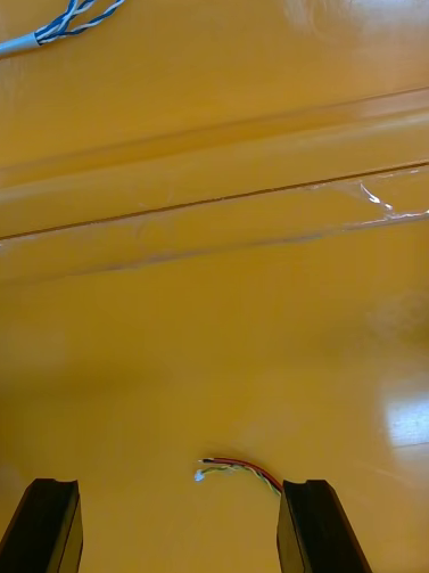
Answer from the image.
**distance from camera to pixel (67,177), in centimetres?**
13.2

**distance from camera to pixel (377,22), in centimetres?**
17.7

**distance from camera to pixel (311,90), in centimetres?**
18.4

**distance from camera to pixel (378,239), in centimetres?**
20.7

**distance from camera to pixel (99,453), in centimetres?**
24.4

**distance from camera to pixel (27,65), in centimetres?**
17.6

